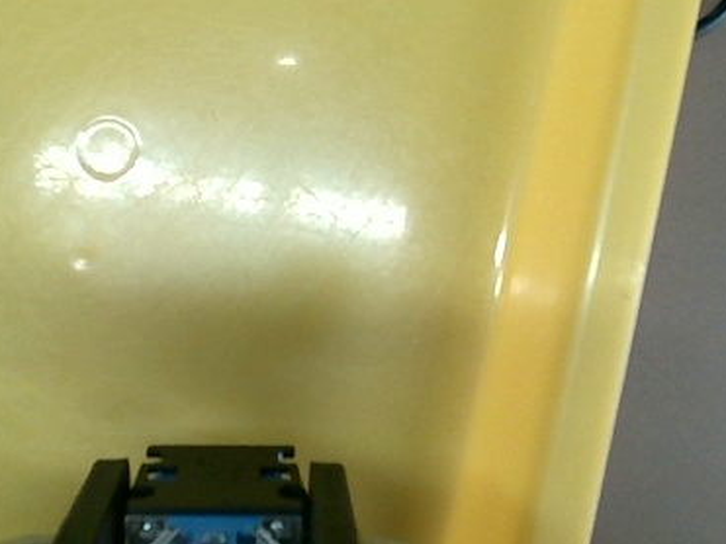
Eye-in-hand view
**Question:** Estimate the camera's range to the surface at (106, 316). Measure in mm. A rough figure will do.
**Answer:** I'd estimate 192 millimeters.

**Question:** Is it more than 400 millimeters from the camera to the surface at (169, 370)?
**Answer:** nope

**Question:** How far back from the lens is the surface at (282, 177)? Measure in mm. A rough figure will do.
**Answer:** Roughly 198 millimeters.

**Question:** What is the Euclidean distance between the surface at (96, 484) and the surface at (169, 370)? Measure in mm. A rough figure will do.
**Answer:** Approximately 53 millimeters.

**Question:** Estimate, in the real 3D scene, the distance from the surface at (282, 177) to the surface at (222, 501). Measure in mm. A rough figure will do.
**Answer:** I'd say 89 millimeters.

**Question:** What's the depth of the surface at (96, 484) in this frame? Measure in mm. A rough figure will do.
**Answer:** Somewhere near 143 millimeters.

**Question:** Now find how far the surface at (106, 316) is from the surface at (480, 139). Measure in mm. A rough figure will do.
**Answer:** Looks like 109 millimeters.

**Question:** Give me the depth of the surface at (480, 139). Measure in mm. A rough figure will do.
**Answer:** Roughly 206 millimeters from the viewpoint.

